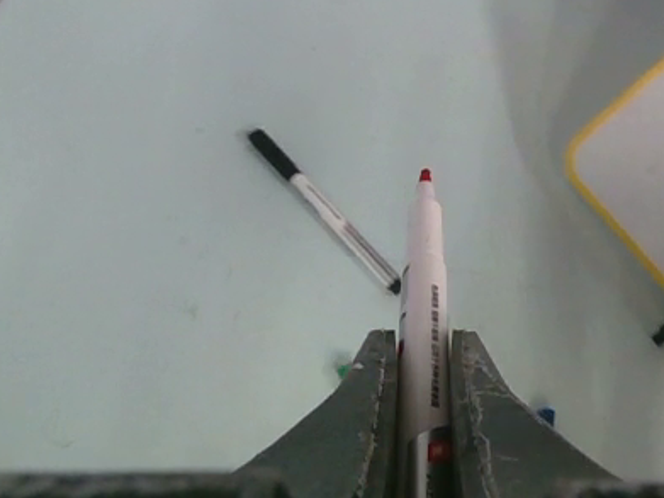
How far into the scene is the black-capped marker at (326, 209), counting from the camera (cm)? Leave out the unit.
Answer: 46.7
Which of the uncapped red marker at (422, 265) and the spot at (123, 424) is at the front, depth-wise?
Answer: uncapped red marker at (422, 265)
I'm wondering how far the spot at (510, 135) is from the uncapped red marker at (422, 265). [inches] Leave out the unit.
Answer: 16.6
